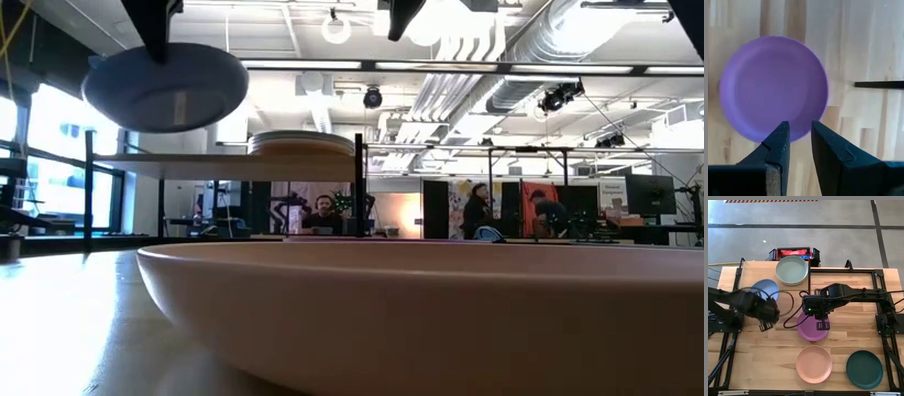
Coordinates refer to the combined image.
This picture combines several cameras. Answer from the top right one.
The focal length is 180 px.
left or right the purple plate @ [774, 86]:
left
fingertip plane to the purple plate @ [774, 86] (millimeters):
228
